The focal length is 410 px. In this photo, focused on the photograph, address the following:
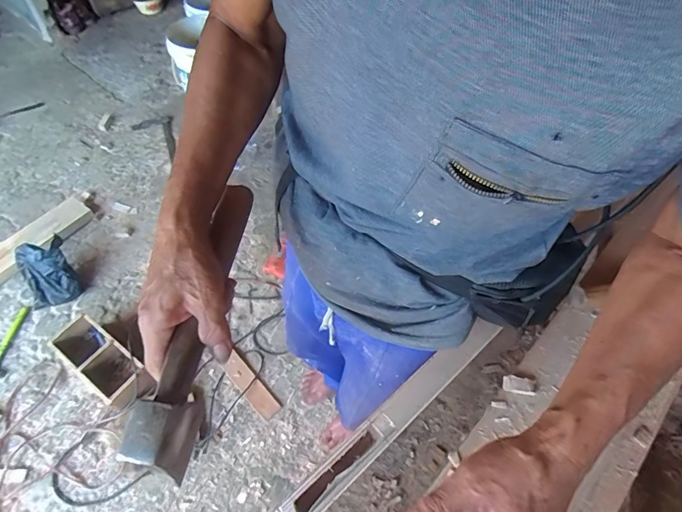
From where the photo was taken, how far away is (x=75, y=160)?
1.77 m

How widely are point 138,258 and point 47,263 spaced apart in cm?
26.8

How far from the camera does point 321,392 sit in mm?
1182

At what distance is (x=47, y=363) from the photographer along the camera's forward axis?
1.25 m

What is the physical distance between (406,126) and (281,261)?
3.847ft

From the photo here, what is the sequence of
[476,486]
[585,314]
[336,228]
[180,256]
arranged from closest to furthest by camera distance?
[476,486] < [180,256] < [336,228] < [585,314]

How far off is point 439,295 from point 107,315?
1279mm

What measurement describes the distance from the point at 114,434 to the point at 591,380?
1224 millimetres

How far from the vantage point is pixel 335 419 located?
3.831 ft

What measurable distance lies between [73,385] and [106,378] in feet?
0.42

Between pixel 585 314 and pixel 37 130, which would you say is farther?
pixel 37 130

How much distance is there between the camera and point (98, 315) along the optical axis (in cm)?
134.6

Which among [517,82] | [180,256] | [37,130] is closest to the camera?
[517,82]

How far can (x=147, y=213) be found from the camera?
1.59 metres

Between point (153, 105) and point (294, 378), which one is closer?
point (294, 378)

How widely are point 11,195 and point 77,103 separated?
63.6 centimetres

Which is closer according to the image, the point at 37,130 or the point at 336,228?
the point at 336,228

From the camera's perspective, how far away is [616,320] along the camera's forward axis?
33.3cm

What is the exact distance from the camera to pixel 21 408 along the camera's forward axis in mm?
1170

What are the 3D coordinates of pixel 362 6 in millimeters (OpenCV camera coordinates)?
(11, -132, 219)

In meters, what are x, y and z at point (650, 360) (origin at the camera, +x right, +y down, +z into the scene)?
(0.224, 0.076, 0.300)

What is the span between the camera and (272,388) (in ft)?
4.04

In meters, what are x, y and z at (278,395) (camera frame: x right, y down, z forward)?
(-0.183, 0.410, 1.221)
